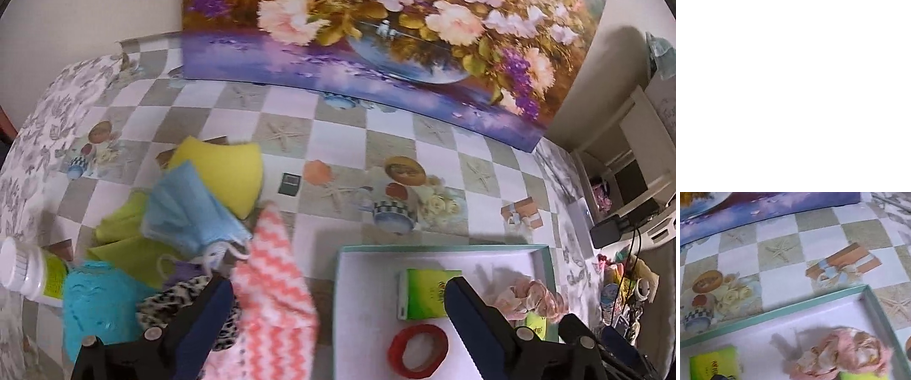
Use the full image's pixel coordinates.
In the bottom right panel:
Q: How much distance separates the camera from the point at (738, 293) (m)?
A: 0.292 m.
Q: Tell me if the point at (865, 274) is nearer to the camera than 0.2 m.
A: No
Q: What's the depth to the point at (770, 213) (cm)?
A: Somewhere near 36.0 cm.
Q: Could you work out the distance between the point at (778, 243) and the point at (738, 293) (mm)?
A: Straight line: 98 mm.
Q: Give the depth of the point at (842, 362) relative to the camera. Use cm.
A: Around 17.8 cm.
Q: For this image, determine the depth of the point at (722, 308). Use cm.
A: Its depth is about 28.3 cm.
